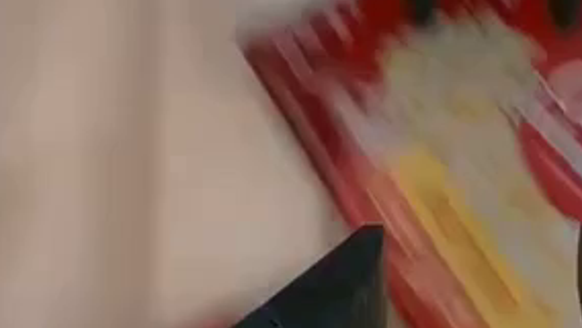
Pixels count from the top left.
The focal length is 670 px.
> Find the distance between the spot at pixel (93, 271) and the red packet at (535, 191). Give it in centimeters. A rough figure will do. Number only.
11
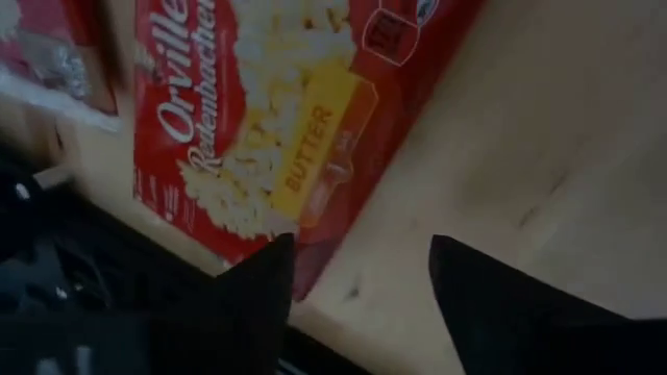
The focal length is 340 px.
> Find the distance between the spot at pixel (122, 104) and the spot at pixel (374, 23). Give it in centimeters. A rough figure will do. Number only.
14
